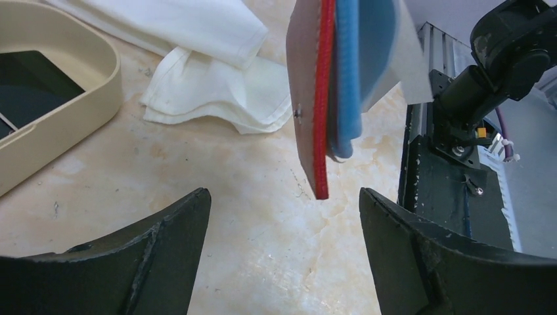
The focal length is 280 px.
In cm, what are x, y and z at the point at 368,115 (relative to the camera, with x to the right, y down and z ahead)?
(10.3, -5.0, 34.1)

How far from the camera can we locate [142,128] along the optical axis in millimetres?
224

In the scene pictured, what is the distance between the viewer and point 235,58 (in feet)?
0.82

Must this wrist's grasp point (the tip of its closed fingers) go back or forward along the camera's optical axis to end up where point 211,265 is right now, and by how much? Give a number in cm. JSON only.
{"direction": "forward", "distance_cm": 3.6}

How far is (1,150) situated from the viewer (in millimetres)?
142

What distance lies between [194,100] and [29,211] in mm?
128

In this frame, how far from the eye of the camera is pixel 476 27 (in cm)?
33.2

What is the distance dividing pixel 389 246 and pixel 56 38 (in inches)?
10.85

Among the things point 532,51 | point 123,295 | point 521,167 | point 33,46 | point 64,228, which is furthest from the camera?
point 521,167

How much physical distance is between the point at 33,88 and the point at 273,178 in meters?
0.18

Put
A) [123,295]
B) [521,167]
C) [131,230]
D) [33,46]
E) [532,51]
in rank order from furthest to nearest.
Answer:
[521,167]
[532,51]
[33,46]
[131,230]
[123,295]

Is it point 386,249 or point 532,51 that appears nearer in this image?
point 386,249

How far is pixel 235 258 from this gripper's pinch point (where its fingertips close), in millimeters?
74

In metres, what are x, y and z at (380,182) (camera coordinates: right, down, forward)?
(0.098, 0.025, 0.284)

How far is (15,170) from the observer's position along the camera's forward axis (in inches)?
6.19

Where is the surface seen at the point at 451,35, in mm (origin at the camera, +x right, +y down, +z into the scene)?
(368, -268, 614)

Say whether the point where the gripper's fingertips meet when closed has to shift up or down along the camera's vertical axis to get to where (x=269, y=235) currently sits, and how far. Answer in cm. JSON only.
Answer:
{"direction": "down", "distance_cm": 3.9}

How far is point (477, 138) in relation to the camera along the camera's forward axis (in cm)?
38.1

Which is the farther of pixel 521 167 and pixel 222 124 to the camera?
pixel 521 167

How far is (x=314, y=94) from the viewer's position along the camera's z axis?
0.251ft

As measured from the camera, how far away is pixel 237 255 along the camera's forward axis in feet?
0.64

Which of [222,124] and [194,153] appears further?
[222,124]

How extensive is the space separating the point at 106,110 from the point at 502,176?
17.46 inches

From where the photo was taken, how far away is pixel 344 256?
22.3 cm

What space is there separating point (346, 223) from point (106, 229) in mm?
177

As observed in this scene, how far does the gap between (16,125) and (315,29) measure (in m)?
0.20

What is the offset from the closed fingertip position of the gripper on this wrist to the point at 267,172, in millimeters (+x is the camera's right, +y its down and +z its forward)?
(-14, -7, 93)
